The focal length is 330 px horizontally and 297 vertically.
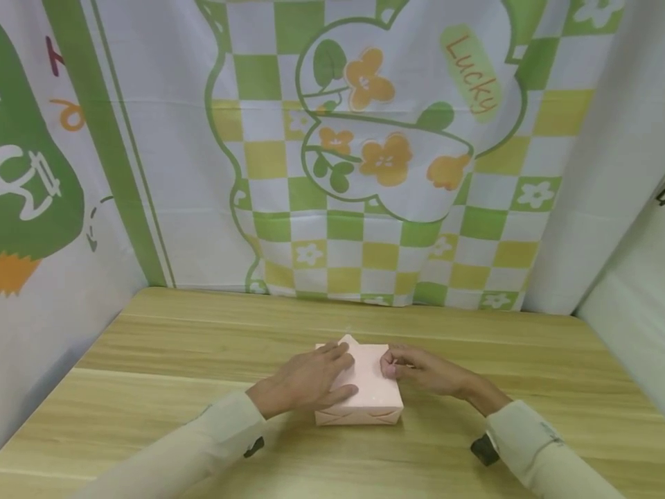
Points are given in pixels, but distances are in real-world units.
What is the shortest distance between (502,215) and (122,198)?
0.735m

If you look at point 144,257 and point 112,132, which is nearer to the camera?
point 112,132

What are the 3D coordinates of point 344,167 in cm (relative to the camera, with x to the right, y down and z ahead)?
(2.2, -16.2, 59.5)

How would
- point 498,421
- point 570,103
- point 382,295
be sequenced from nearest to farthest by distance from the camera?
1. point 498,421
2. point 570,103
3. point 382,295

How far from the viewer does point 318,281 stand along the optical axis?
729mm

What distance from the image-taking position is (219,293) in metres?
0.788

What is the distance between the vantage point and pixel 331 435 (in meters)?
0.506

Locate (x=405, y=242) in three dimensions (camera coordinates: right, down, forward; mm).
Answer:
(141, -15, 653)

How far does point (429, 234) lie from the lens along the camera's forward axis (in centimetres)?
63.7

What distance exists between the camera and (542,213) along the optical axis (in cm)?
60.4

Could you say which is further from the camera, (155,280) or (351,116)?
(155,280)

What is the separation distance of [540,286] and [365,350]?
42.5 centimetres

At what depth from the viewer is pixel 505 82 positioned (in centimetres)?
47.2

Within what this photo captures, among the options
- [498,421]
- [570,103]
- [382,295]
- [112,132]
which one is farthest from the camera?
[382,295]

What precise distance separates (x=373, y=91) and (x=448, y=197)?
228 mm

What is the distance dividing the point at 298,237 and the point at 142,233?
340mm

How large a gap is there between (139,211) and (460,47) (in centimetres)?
64.8

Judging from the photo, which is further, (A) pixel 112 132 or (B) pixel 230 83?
(A) pixel 112 132

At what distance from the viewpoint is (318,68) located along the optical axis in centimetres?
51.3

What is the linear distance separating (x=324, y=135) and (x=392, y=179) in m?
0.142

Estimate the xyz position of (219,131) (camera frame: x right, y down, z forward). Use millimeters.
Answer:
(-188, -217, 550)

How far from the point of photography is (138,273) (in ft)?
2.505

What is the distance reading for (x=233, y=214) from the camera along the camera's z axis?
66.3 centimetres
